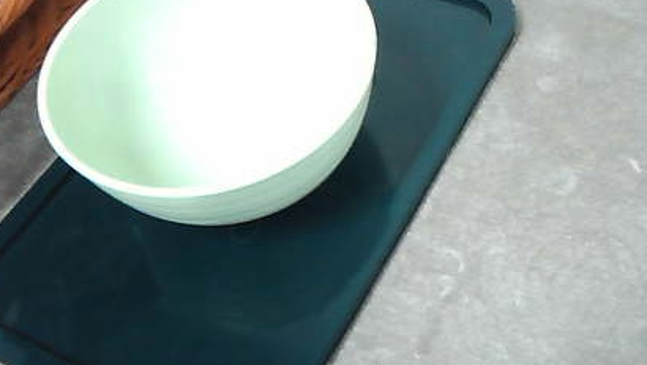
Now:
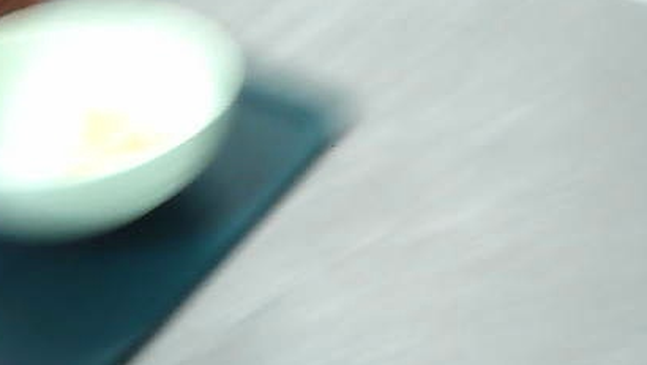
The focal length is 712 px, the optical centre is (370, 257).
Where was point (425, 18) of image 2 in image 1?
out of view
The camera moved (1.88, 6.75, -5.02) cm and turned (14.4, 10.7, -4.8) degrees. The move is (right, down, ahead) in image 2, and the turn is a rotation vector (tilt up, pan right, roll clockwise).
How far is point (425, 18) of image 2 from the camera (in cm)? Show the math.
In image 1: out of view, so can't triangulate
Depth by eye ≈ 52.4 cm
